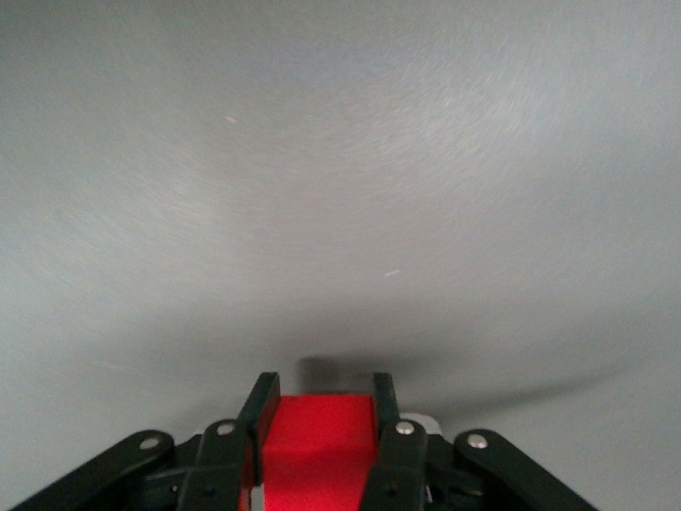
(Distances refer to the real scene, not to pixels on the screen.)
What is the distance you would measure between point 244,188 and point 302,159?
0.026m

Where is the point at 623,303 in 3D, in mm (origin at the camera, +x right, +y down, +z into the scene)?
(110, 18, 161)

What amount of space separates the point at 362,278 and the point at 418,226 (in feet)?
0.100

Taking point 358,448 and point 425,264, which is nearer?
point 358,448

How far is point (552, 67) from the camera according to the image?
0.155 m

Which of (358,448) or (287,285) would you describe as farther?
(287,285)

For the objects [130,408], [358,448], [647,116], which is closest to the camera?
[358,448]

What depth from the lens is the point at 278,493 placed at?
0.405 feet

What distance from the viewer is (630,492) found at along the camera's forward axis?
0.546 feet

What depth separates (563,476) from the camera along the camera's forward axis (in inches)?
6.59

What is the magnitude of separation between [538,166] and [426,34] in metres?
0.067

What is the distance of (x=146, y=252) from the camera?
170mm

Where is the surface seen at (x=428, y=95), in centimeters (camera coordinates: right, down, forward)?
(3.3, -6.3, 15.8)

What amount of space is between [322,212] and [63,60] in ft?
0.401

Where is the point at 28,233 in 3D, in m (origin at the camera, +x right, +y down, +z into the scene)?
(-0.133, -0.010, 0.172)

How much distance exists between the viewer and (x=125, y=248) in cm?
17.0

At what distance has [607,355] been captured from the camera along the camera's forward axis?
163mm

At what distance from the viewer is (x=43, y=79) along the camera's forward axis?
0.166 m

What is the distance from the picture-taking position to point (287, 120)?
0.532 ft

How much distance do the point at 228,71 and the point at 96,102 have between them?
56 millimetres

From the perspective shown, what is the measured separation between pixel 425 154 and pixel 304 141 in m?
0.047

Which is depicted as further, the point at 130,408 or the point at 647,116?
the point at 130,408

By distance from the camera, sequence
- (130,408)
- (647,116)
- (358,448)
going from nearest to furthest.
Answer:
(358,448) → (647,116) → (130,408)
